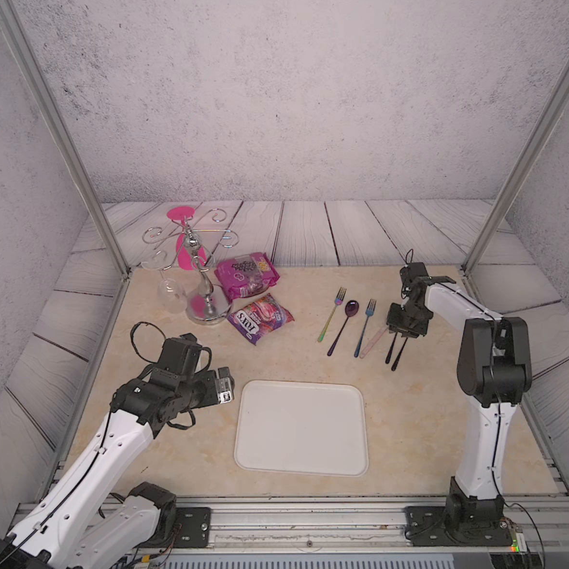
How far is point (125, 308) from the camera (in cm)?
114.2
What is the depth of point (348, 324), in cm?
108.3
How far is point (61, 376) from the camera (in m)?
0.916
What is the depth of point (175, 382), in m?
0.591
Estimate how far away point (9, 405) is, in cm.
74.2
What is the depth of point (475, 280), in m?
1.244
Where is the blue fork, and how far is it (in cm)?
(371, 306), 112.6 cm
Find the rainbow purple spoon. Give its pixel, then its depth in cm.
(351, 309), 110.9 cm
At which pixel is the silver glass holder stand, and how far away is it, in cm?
(207, 304), 111.9 cm
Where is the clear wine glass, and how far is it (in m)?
(172, 297), 0.945 m
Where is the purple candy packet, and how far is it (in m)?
(260, 317), 1.075 m
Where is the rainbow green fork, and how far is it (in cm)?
(338, 301), 114.5 cm
